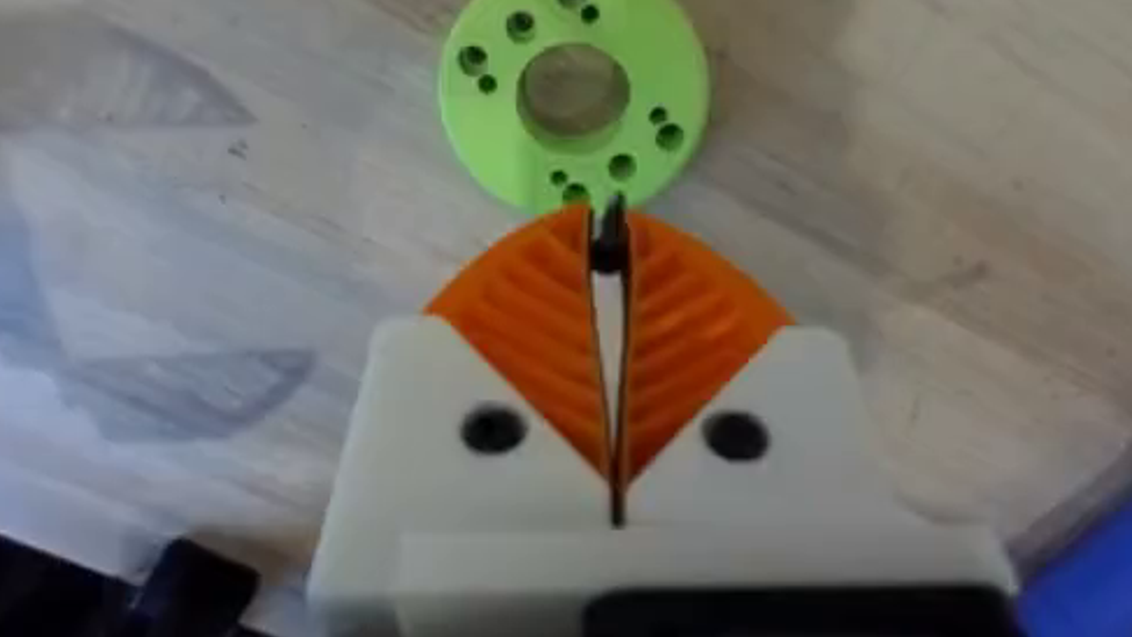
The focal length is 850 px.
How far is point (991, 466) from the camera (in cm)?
37.3
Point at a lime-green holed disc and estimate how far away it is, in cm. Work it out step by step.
Pixel: (572, 1)
Edges: (440, 82), (707, 82)
Size in pixels = 707 − 440 = 267 px
Real size ≈ 8.7 cm
Distance = focal length × real size / size in pixels = 850 × 8.7 / 267 = 27.7 cm
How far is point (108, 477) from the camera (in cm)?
38.2
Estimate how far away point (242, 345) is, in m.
0.35
